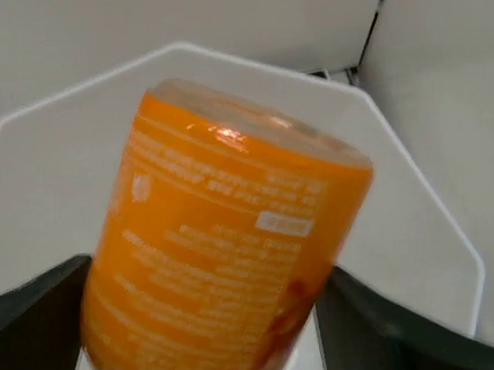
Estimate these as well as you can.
Could you tell me how far to the left or right the orange bottle near [222, 270] is from the fingers? Give it in cm.
Right 0.7 centimeters
